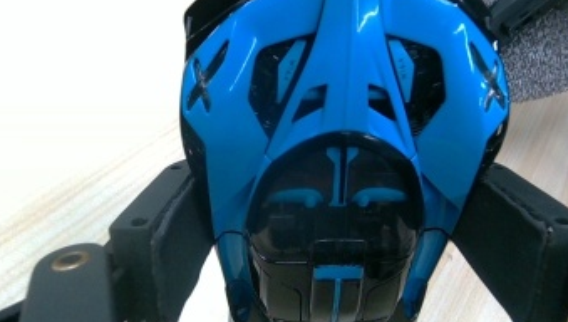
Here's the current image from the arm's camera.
The camera's distance to the sock at column 553, row 47 comes out to 18 centimeters.
Of the point at column 5, row 99 and the toy at column 344, row 148, the more distant from the viewpoint is the point at column 5, row 99.
The straight-line distance between the toy at column 344, row 148 and the sock at column 553, row 47 is 18 centimeters.
The depth of the point at column 98, row 62 is 25 centimeters.
